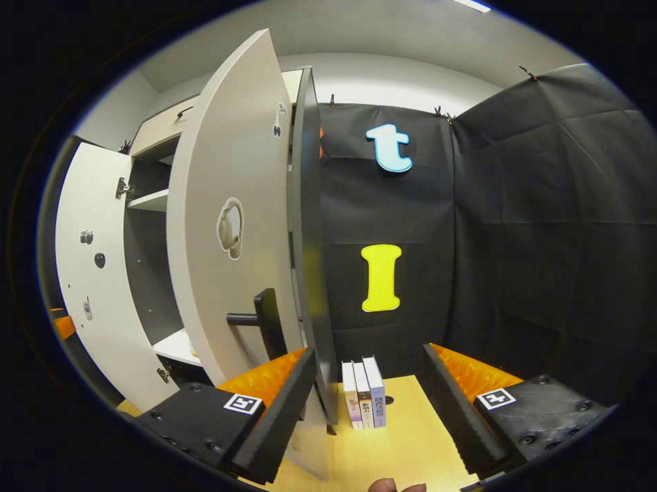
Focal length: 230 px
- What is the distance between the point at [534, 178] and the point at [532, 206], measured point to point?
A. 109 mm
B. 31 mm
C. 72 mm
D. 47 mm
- A.
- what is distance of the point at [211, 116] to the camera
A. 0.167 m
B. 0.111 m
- B.
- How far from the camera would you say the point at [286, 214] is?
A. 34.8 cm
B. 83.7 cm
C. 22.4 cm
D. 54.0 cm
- A.
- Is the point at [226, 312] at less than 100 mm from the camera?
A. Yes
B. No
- B.
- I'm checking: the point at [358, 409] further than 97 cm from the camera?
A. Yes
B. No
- B.
